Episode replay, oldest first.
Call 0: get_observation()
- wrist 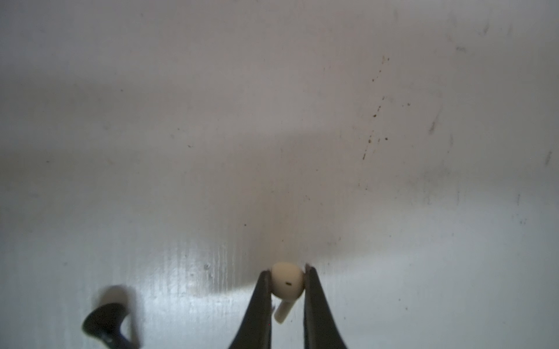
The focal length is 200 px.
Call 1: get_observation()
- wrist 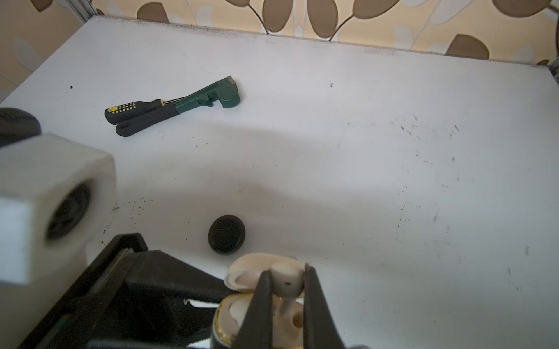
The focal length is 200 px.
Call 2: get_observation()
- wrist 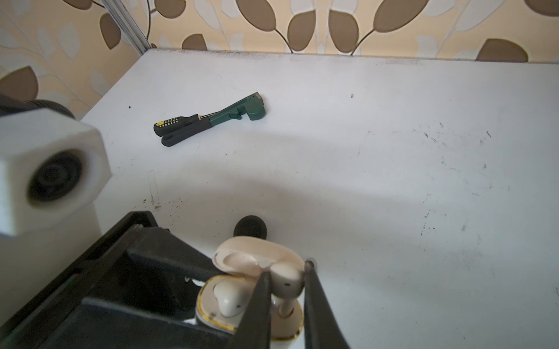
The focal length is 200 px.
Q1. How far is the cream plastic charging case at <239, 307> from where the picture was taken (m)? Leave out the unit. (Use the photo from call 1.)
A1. 0.099

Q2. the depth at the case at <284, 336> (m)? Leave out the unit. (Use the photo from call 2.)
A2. 0.091

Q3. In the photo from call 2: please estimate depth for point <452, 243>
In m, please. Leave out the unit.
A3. 0.263

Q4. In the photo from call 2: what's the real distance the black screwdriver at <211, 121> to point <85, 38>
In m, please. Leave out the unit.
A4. 0.468

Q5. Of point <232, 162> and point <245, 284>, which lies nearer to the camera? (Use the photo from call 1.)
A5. point <245, 284>

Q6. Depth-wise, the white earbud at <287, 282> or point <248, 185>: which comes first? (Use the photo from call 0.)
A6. white earbud at <287, 282>

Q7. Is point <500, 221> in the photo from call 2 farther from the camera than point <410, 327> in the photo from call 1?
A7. yes

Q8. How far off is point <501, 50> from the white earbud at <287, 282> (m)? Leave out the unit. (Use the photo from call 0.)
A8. 0.218

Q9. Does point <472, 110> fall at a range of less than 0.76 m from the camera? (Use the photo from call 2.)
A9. yes

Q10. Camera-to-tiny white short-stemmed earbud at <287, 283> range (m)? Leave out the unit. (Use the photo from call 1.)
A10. 0.091

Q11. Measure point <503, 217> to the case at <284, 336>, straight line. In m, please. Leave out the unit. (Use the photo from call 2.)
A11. 0.350

